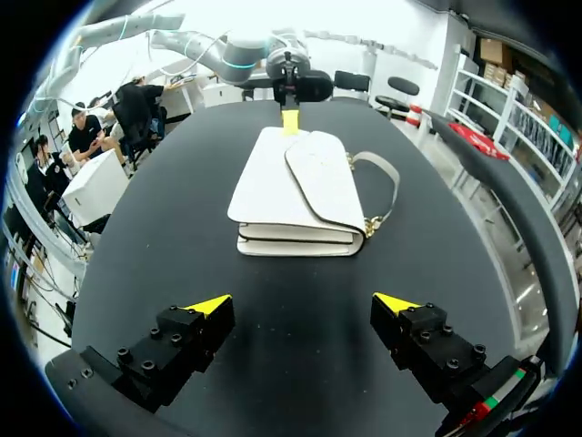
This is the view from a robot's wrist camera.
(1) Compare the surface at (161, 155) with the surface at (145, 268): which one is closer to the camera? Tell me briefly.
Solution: The surface at (145, 268) is the nearer one.
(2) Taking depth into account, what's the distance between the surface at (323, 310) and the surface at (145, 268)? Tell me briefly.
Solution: It's about 21.9 cm.
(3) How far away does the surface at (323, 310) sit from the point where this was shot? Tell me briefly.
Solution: About 17.3 cm from the camera.
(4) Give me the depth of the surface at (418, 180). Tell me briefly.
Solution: It's roughly 32.5 cm from the lens.
